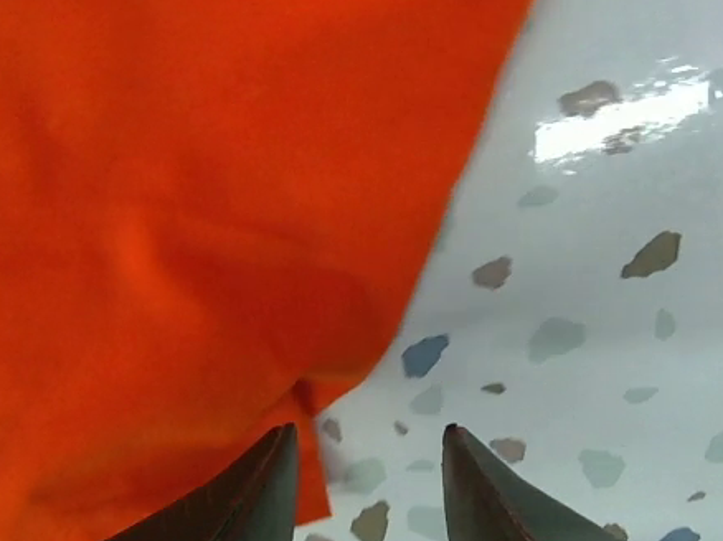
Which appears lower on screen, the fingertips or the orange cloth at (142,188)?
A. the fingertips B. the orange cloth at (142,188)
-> A. the fingertips
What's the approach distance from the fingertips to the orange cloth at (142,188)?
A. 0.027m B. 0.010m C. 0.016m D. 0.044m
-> D. 0.044m
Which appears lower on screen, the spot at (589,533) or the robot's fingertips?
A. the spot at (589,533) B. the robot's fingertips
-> A. the spot at (589,533)
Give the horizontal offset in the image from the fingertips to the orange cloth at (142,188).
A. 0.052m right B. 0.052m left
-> B. 0.052m left
